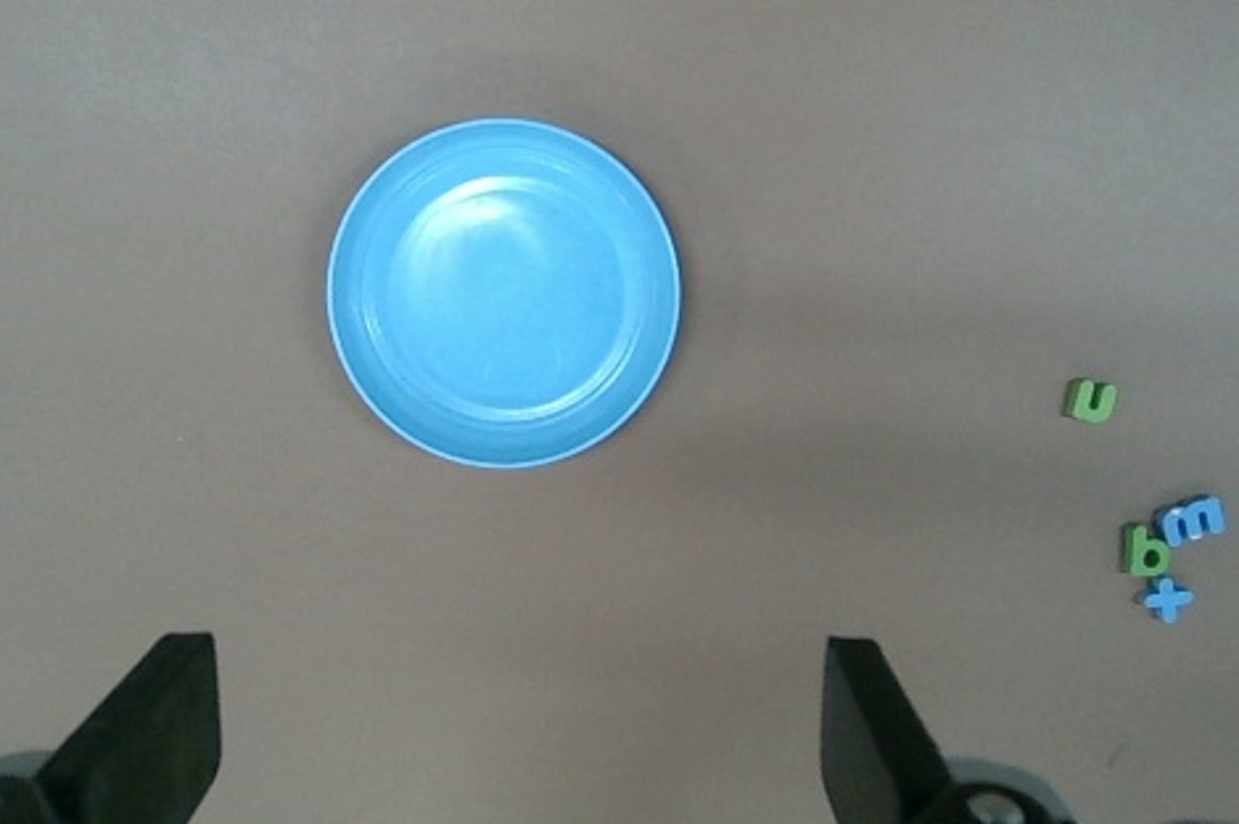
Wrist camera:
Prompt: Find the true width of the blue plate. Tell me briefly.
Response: 198 mm or so.

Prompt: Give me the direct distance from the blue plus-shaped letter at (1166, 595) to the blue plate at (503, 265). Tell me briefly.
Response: Around 459 mm, point to point.

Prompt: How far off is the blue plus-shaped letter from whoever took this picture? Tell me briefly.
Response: Depth: 633 mm.

